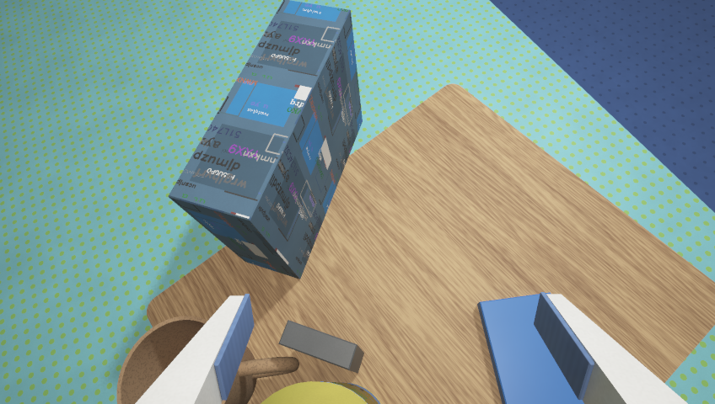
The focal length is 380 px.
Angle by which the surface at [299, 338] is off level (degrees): 0
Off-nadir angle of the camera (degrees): 26
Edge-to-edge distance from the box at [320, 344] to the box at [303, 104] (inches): 1.9
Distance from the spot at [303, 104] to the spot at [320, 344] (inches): 6.4
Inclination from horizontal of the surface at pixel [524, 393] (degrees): 0
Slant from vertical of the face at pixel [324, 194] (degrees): 0
